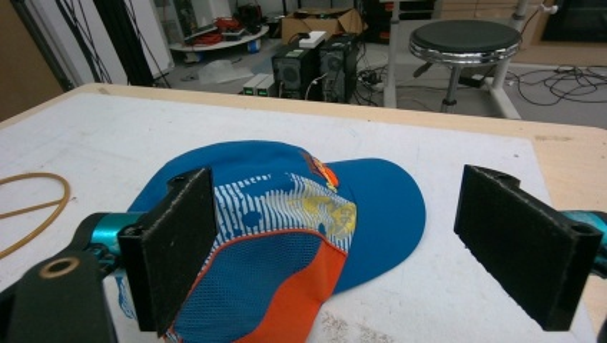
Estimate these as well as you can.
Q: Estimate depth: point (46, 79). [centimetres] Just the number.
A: 169.0
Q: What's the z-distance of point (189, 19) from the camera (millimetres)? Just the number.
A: 2930
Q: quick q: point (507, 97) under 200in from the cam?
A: yes
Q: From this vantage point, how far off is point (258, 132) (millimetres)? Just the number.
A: 444
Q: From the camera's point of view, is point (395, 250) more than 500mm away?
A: no
